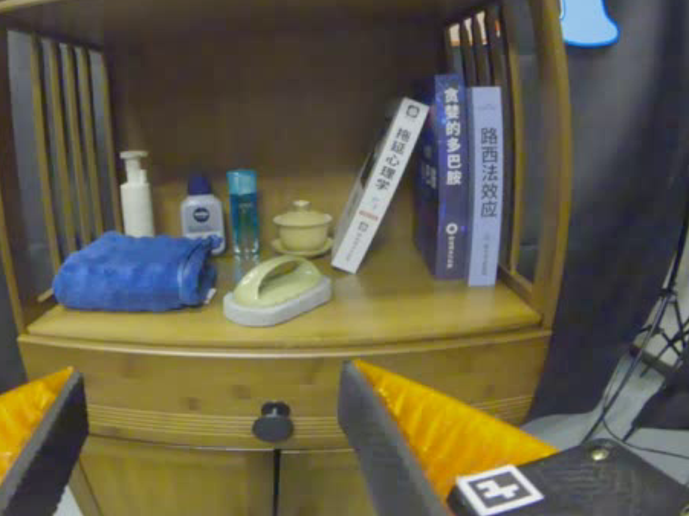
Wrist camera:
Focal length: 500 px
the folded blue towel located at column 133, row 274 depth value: 494 mm
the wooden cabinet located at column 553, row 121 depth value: 429 mm
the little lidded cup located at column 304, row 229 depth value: 675 mm
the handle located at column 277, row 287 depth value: 513 mm
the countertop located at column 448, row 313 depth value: 513 mm
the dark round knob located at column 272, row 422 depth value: 461 mm
